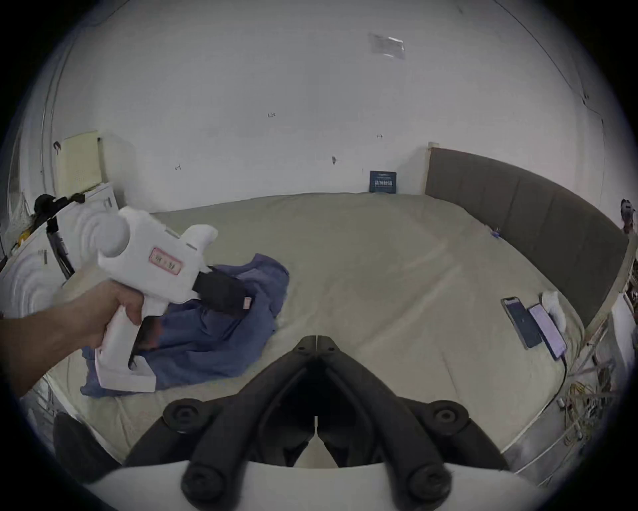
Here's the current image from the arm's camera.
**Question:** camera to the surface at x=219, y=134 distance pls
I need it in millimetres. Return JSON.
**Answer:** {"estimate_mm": 827}

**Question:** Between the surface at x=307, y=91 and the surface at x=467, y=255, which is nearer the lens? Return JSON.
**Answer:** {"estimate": "surface at x=467, y=255"}

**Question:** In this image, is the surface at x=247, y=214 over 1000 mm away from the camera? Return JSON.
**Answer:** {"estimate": false}

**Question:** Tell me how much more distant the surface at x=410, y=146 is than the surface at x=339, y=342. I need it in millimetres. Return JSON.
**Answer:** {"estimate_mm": 670}

